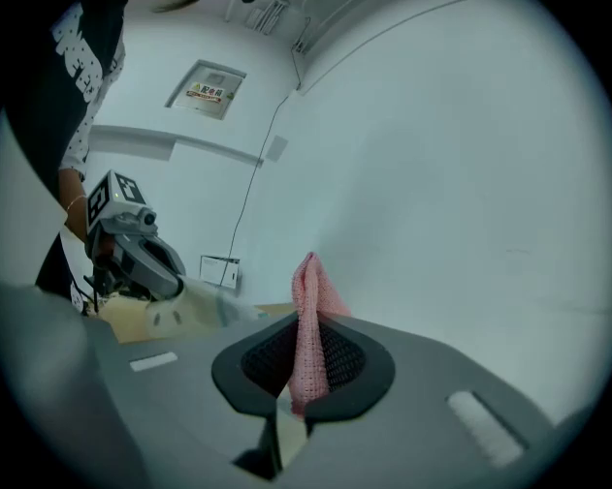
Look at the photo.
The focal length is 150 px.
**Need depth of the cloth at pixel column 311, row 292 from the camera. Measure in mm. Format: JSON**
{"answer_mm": 104}

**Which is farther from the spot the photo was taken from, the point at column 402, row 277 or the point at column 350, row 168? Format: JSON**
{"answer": "point at column 350, row 168"}

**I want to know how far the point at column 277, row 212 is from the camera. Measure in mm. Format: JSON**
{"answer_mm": 808}

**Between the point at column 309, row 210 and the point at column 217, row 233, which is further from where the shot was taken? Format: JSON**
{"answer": "point at column 217, row 233"}

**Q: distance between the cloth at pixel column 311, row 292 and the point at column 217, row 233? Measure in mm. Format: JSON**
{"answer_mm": 1095}

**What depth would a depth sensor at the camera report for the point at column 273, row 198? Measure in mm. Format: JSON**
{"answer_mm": 892}

